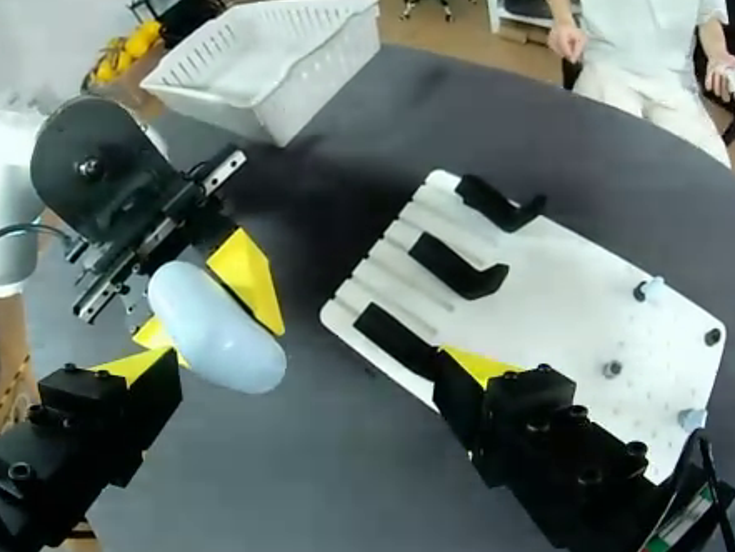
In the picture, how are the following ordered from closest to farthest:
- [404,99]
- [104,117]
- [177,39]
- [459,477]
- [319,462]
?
[104,117]
[459,477]
[319,462]
[404,99]
[177,39]

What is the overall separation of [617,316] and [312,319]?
8.98 inches

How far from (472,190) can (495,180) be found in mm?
51

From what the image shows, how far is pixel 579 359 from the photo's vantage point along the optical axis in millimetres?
199

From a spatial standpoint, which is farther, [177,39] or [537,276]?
[177,39]

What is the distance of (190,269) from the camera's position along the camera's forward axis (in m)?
0.110

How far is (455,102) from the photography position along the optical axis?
334 mm

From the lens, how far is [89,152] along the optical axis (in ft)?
0.417

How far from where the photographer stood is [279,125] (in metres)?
0.342

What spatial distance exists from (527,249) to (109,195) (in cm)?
27.2

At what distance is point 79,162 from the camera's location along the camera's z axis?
0.125m

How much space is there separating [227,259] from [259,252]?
16 mm

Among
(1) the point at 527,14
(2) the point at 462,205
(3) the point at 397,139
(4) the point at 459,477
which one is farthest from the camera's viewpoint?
(1) the point at 527,14

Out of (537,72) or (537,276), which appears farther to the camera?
(537,72)

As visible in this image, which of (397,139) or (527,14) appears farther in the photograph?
(527,14)

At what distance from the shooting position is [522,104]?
1.020ft

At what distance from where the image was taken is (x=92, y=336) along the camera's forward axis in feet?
1.048

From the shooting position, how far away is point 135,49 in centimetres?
196.1

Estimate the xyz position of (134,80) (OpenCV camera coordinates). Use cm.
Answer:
(-167.9, -139.8, 186.6)

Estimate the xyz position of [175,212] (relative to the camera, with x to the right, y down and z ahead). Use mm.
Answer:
(-99, -31, 162)

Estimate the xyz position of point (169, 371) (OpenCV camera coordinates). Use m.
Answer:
(-0.063, 0.033, 0.100)

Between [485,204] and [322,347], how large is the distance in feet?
0.521

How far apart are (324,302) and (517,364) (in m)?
0.150
